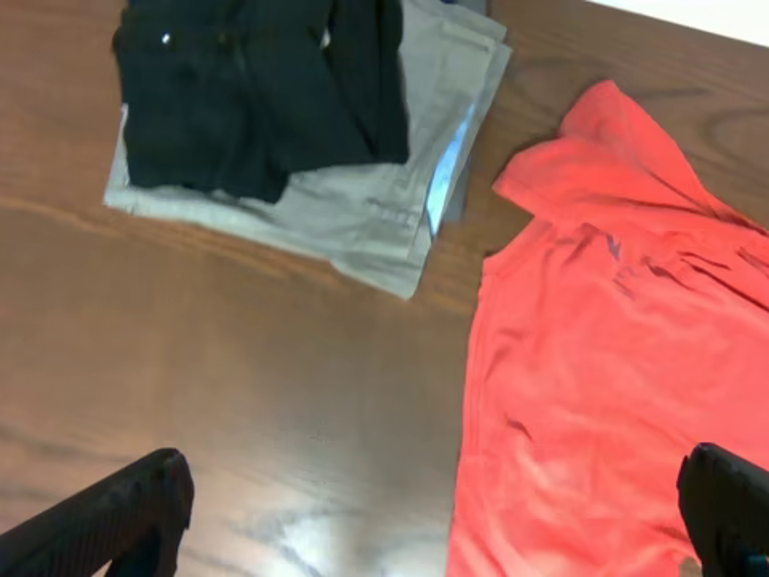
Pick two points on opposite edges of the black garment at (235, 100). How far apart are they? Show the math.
Physical size ≈ 21.2 cm
Edges: (124, 100), (402, 100)
Size in the image = 402 − 124 = 278 px
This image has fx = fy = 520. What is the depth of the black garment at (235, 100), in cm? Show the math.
Depth = focal length × physical size / size in the image = 520 × 21.2 / 278 = 39.7 cm
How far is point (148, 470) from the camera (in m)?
0.08
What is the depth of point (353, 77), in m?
0.40
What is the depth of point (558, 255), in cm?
49.0
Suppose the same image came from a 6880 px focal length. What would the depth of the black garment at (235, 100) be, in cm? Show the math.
Depth = focal length × physical size / size in the image = 6880 × 21.2 / 278 = 524.7 cm
